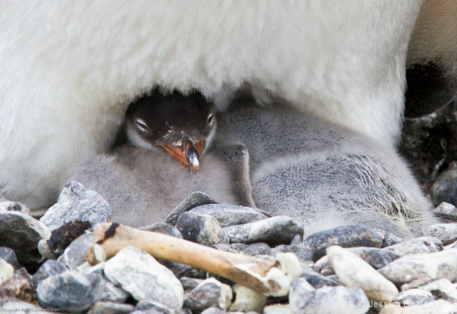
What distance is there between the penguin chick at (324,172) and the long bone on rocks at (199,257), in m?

It's about 0.167 metres.

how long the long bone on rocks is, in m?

Somewhere around 0.094 metres.

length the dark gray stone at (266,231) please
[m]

That's around 0.039 metres.

